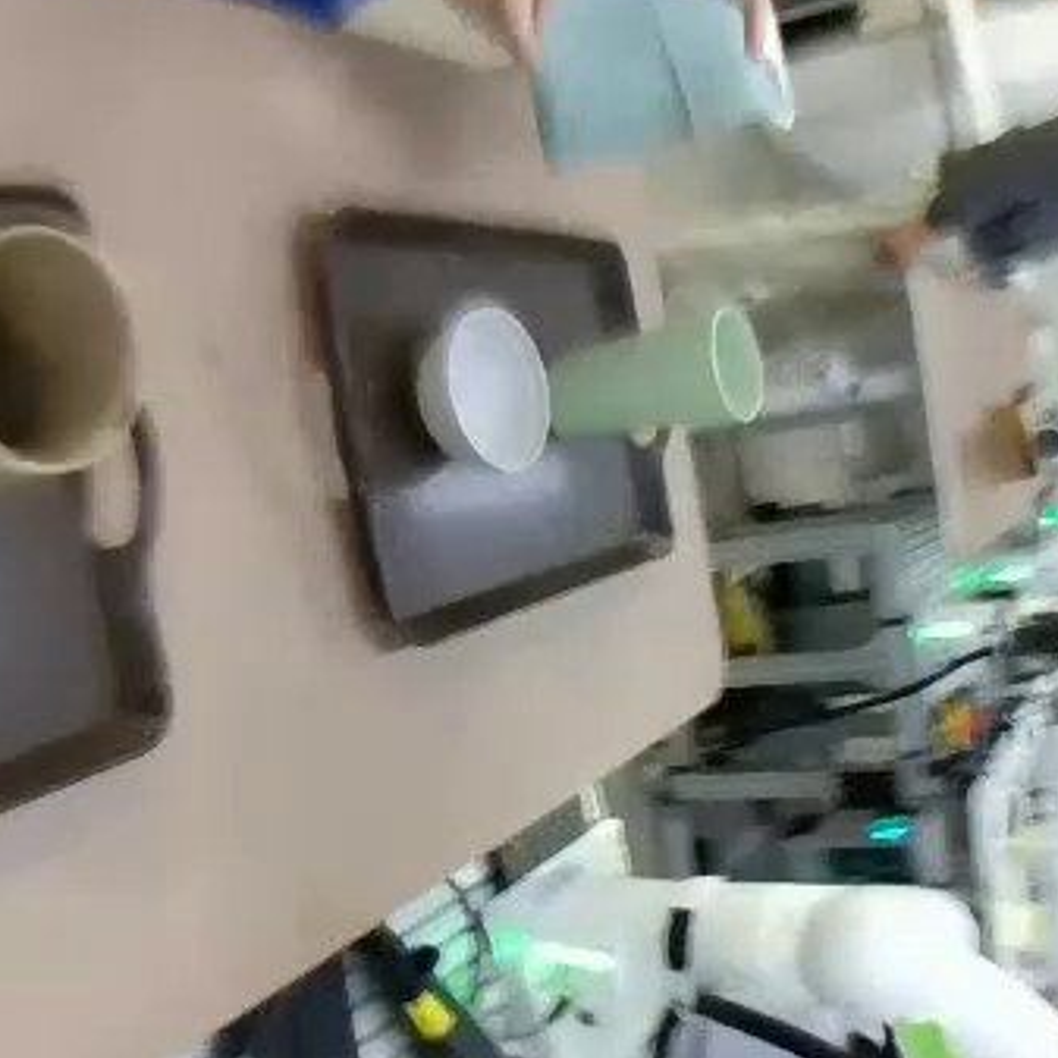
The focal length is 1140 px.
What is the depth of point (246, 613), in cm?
61.5
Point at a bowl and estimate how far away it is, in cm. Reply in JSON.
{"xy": [481, 381], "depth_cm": 76.7}
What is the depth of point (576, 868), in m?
1.12
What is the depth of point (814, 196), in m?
4.03
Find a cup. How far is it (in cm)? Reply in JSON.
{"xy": [689, 372], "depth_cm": 79.9}
